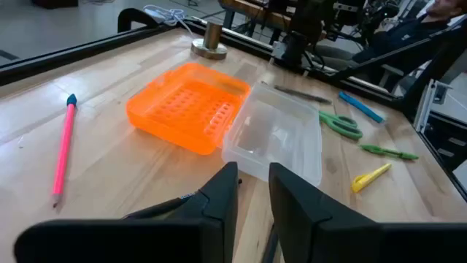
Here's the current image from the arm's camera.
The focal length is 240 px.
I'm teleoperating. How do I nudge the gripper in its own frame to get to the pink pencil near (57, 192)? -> left: 6.9 inches / down: 2.8 inches / forward: 3.5 inches
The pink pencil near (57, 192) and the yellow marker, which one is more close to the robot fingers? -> pink pencil
